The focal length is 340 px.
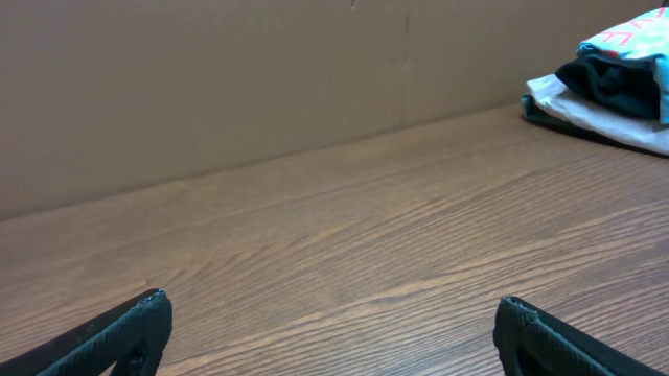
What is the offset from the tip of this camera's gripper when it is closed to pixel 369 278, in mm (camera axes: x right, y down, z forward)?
(35, 55, 243)

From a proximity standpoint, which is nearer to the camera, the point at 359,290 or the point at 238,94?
the point at 359,290

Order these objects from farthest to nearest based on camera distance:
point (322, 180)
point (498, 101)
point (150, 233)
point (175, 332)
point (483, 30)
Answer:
point (498, 101) > point (483, 30) > point (322, 180) > point (150, 233) > point (175, 332)

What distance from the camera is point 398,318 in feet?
0.962

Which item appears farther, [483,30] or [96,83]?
[483,30]

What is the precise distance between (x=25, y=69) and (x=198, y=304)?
40.4 cm

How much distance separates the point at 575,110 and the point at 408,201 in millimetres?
340

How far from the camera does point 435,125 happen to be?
0.679 meters

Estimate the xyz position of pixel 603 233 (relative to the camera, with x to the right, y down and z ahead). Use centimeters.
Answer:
(28.3, 4.7, 35.5)

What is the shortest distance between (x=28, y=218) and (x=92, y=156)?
142mm

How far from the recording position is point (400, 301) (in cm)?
30.9

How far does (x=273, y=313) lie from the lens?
31.2 cm

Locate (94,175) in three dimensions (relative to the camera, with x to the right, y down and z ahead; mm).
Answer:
(-390, -21, 544)

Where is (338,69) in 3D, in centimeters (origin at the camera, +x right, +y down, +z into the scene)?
(0.4, -20.3, 57.7)

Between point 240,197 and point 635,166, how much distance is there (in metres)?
0.558

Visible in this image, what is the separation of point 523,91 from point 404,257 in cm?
57.4

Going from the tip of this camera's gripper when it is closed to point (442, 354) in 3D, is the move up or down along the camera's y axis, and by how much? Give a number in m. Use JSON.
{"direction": "down", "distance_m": 0.094}

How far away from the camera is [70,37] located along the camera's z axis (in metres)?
0.442

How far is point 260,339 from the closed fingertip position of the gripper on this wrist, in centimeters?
22.4

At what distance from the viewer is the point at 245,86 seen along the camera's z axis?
54.4 centimetres

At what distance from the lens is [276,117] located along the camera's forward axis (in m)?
0.587

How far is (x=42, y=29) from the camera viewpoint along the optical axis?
43.0 cm

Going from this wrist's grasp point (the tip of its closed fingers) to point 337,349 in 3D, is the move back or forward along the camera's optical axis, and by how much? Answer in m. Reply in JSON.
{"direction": "forward", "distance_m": 0.178}

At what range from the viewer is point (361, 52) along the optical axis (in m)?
0.575

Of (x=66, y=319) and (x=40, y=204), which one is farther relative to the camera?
(x=40, y=204)

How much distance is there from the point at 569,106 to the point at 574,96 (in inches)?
0.65

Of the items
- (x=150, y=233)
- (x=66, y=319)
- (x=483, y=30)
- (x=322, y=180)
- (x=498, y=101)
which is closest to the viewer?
(x=66, y=319)
